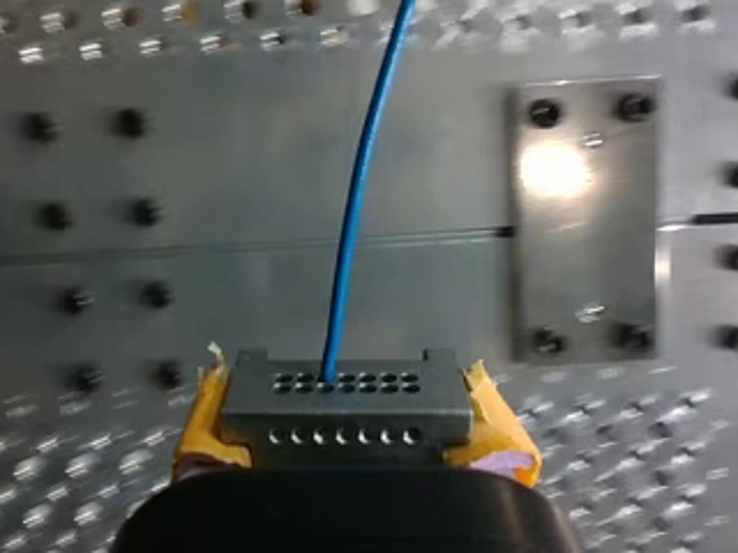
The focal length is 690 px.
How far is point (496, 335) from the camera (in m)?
0.254
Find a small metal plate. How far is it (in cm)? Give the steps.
Pixel: (584, 155)
Edge pixels: (586, 81), (586, 360)
Apparent size = 360 - 81 = 279 px
Physical size ≈ 9.8 cm
Distance = focal length × physical size / apparent size = 690 × 9.8 / 279 = 24.2 cm
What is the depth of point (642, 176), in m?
0.239
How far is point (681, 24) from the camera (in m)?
0.233
